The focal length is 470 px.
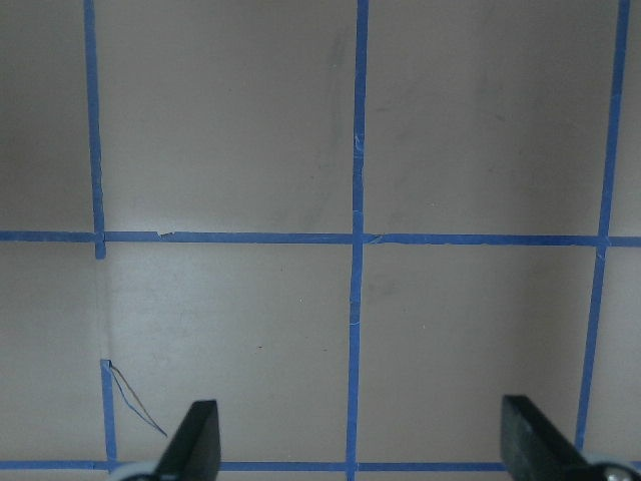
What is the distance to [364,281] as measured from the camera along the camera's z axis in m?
0.456

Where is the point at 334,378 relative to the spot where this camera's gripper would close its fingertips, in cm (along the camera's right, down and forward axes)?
(0.0, 8.2, 31.1)

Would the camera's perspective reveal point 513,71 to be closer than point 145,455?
Yes

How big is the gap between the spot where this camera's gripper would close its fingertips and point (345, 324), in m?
0.304

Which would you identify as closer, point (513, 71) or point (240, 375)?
point (513, 71)

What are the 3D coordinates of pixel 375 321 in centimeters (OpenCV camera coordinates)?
(5.2, 8.0, 46.2)

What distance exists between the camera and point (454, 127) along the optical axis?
434mm

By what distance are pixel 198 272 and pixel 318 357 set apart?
146 mm

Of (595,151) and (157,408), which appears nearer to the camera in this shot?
(595,151)

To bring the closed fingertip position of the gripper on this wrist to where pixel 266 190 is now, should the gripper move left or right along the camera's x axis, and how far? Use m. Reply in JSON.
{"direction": "left", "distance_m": 0.064}

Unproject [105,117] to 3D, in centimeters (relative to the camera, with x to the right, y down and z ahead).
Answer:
(-19.9, -11.3, 42.7)

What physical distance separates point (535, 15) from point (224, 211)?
13.24 inches

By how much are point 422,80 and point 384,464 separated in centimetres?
38.6

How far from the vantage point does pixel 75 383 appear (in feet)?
1.533

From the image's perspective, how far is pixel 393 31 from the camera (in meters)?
0.420

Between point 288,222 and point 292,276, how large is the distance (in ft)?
0.171

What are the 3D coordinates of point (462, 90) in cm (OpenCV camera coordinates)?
(12.9, -13.8, 42.9)

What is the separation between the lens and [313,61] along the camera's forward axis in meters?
0.423

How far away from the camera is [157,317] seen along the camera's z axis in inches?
18.03

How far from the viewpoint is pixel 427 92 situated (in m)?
0.429

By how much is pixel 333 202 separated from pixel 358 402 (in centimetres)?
20.5

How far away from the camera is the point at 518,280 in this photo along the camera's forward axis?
45.8cm

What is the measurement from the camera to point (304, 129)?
0.432 meters

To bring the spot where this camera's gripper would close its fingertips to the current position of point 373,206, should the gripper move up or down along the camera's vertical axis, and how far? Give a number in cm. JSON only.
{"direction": "up", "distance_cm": 9.0}

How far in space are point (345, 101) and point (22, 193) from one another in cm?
31.5
